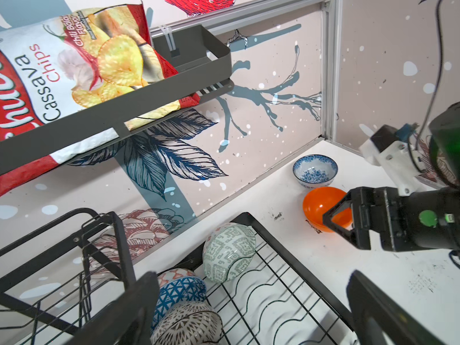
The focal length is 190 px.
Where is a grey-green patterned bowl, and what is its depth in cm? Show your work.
Position in the image: (229, 253)
Endpoints: (212, 240), (247, 265)
Span in pixels = sqrt((247 - 212)^2 + (265 - 240)^2) = 43 px
True span: about 9.2 cm
Distance = focal length * true span / span in pixels = 190 * 9.2 / 43 = 40.7 cm
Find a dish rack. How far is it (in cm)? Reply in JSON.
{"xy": [275, 306], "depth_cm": 36.4}
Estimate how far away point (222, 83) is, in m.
0.36
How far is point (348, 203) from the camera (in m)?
0.25
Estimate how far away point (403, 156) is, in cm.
24.2
